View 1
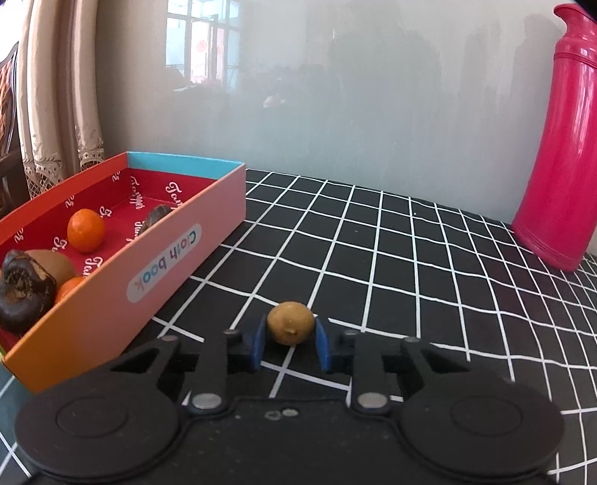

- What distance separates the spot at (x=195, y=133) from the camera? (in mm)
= 451
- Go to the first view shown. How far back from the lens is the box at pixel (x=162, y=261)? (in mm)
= 160
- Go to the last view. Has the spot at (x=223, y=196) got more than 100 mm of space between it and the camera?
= yes
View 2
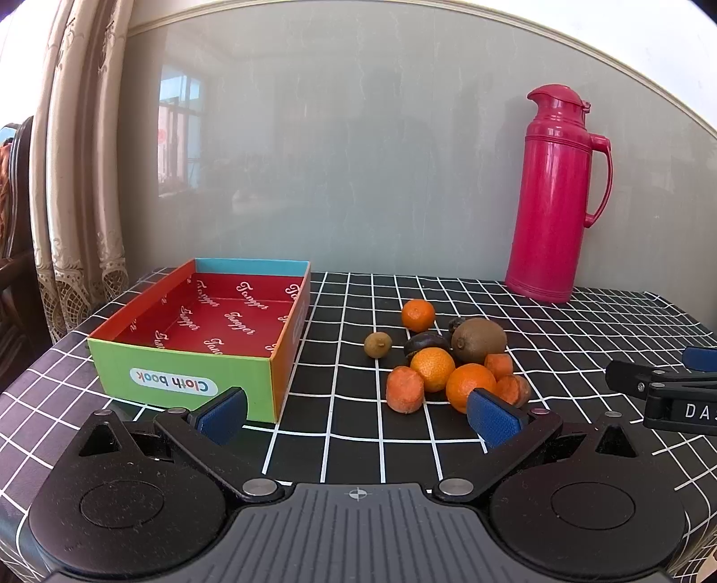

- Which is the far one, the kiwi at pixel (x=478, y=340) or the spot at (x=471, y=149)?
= spot at (x=471, y=149)
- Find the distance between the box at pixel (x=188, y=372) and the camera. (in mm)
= 214
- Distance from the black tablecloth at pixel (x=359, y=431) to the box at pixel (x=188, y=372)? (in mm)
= 133
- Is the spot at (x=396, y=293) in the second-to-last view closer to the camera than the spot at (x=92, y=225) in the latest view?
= yes
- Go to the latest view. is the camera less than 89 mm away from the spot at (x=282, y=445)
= no
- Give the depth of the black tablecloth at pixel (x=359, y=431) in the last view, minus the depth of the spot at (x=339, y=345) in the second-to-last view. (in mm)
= 147
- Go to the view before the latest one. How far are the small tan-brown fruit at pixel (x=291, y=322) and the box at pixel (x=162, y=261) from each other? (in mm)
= 91
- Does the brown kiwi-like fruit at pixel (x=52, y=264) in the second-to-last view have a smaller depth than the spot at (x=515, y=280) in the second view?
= yes
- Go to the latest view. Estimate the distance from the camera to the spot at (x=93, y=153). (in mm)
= 436
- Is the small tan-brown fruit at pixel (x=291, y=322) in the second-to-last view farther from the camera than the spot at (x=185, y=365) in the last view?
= no
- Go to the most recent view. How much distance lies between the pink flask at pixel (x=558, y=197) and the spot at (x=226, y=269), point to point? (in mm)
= 528
